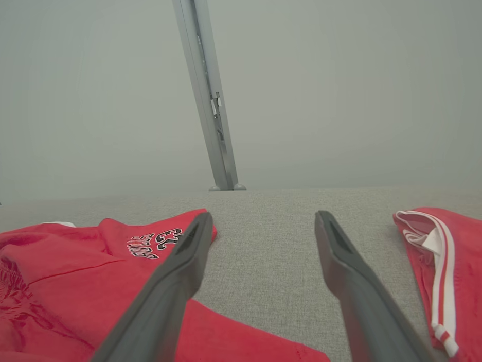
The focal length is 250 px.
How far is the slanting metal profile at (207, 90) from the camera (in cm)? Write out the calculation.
Real span: about 7.4 cm
Opposite edges: (194, 93), (222, 87)
Span in the image = sqrt((222 - 194)^2 + (93 - 87)^2) = 29 px
Depth = focal length * real span / span in the image = 250 * 7.4 / 29 = 63.8 cm
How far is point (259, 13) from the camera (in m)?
0.558
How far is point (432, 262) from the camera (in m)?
0.216
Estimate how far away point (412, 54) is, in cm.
52.8
